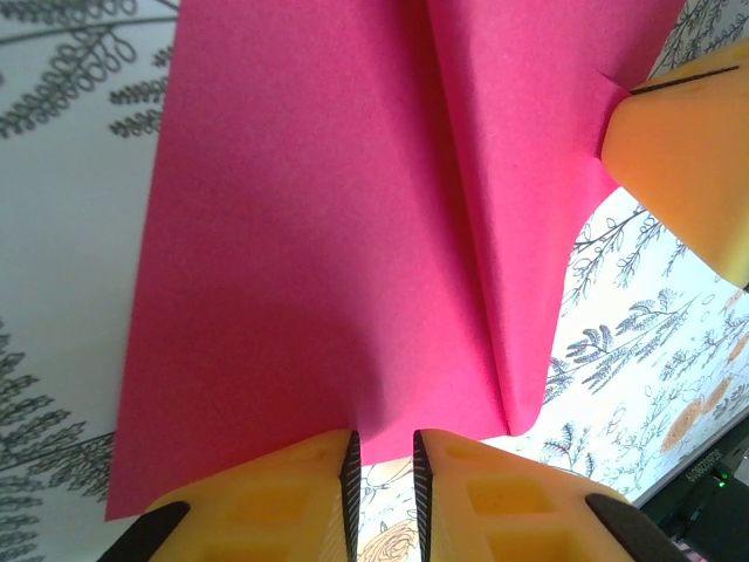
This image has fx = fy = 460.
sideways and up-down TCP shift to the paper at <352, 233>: left: 6 mm / up: 46 mm
